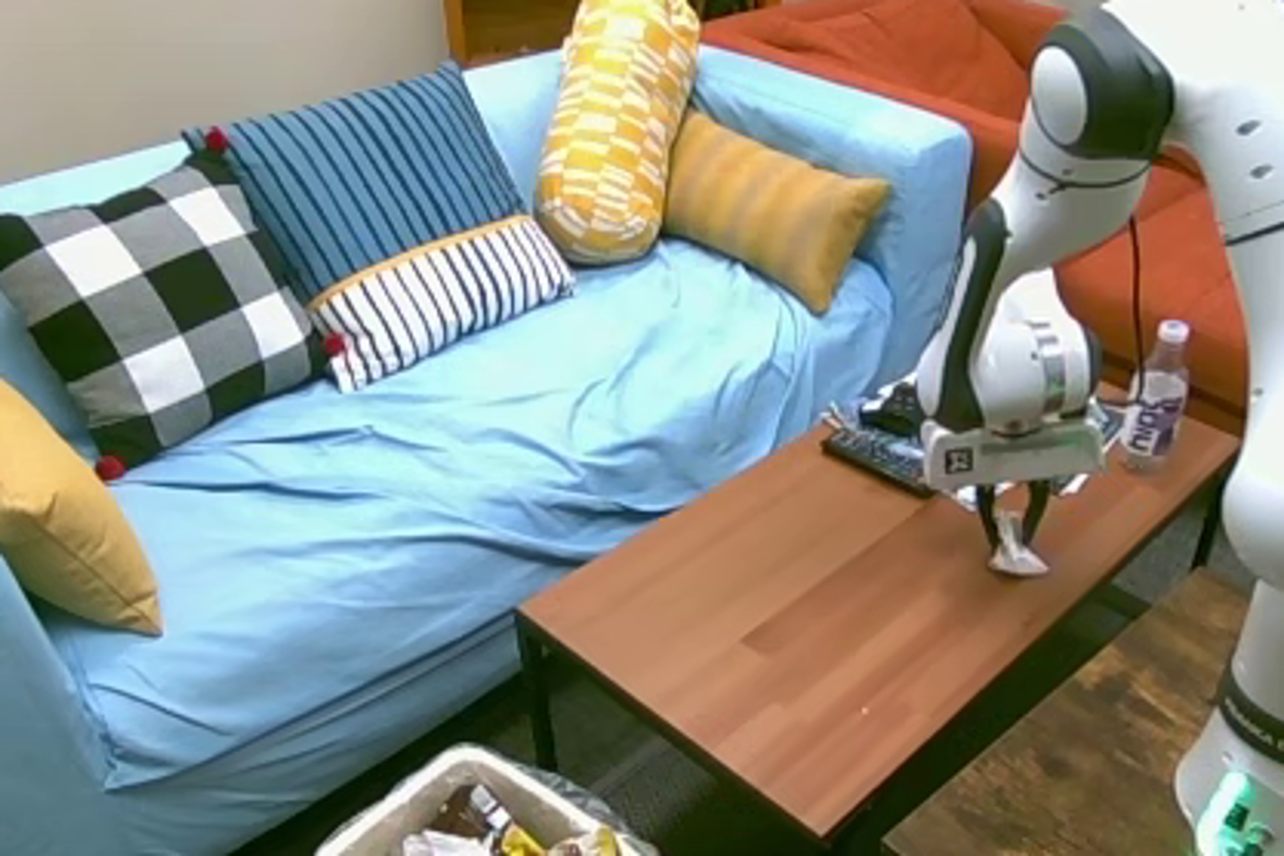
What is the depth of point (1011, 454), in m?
1.345
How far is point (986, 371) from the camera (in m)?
1.143
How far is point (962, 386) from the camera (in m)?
1.150
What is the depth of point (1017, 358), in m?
1.165
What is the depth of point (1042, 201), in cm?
102.3
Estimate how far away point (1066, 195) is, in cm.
100.8
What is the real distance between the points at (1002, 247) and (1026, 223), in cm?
2.9
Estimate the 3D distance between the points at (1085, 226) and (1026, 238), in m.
0.049
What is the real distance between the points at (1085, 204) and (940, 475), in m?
0.422
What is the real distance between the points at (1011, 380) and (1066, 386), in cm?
5.9
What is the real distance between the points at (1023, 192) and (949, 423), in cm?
24.1
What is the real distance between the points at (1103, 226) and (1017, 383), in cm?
18.8
